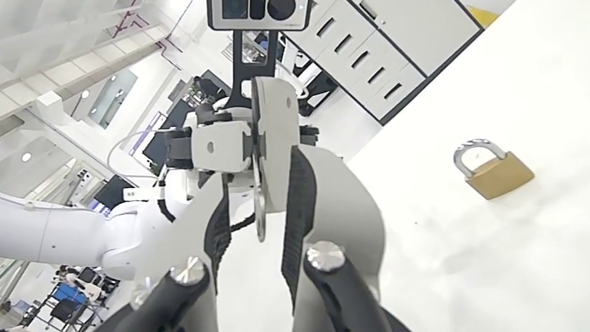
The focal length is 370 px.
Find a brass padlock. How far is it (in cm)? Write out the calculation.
Pixel: (497, 177)
Edge pixels: (472, 187), (505, 151)
Span in the image = √((505 − 472)² + (187 − 151)²) = 49 px
True span ≈ 4.0 cm
Distance from the camera = focal length × true span / span in the image = 370 × 4.0 / 49 = 30.2 cm
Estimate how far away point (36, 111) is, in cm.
460.2
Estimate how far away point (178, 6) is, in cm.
596.6
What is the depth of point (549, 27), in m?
0.406
